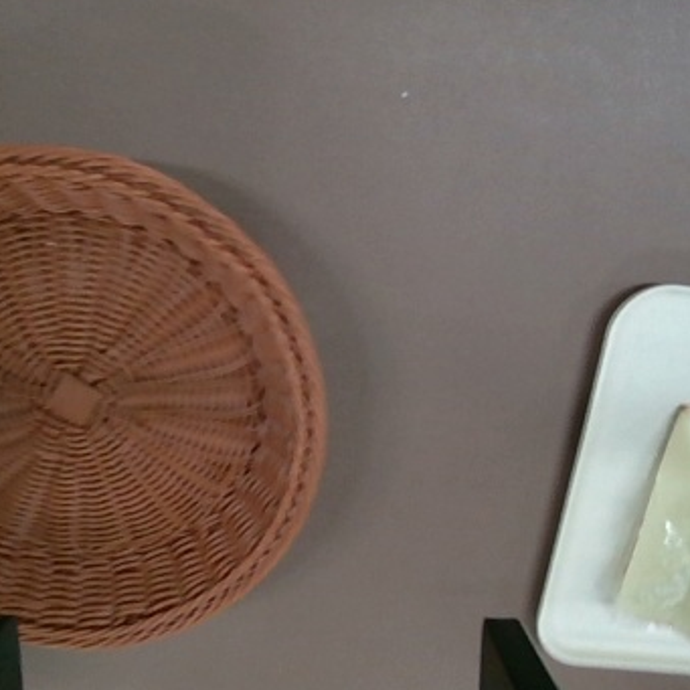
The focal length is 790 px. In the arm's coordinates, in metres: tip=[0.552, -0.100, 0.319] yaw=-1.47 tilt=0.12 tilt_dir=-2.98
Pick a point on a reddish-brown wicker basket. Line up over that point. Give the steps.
Reddish-brown wicker basket: at (55, 377)
Spot straight below the gripper: (283, 337)
Gap right in the picture ≈ -0.136 m
Gap up in the picture ≈ -0.033 m
Picture right, in the arm's axes = (cos(yaw), sin(yaw)) = (cos(-1.47), sin(-1.47)) = (0.101, -0.995)
Picture up, in the arm's axes = (-sin(yaw), cos(yaw)) = (0.995, 0.101)
Move = gap right · picture right + gap up · picture up = -0.136 · (0.101, -0.995) + (-0.033) · (0.995, 0.101) = (-0.047, 0.132) m
New position = tip + move = (0.552, -0.100) + (-0.047, 0.132) = (0.505, 0.032) m
Distance to move = √((-0.047)² + 0.132²) = 0.140 m
Lined up before the move (within 0.02 m)? 0.140 ≥ 0.02, so no
